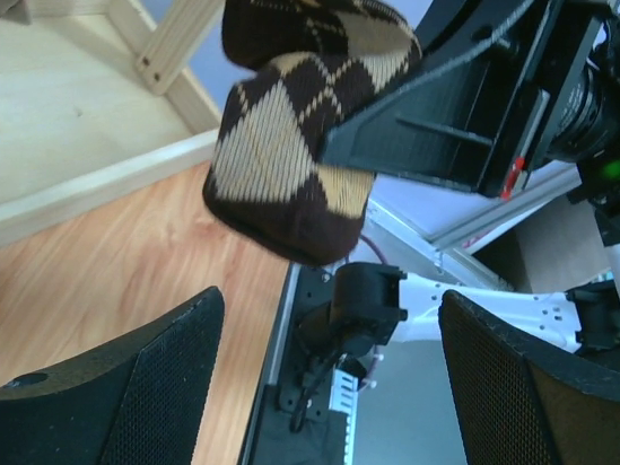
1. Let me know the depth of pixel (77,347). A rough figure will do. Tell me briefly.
The camera is 39 cm from pixel (77,347).
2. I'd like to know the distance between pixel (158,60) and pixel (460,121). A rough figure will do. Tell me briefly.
Roughly 45 cm in a straight line.
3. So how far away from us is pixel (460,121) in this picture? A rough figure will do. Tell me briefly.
Approximately 19 cm.
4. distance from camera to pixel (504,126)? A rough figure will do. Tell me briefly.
Approximately 19 cm.
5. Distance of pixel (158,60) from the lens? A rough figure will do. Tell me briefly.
54 cm from the camera.
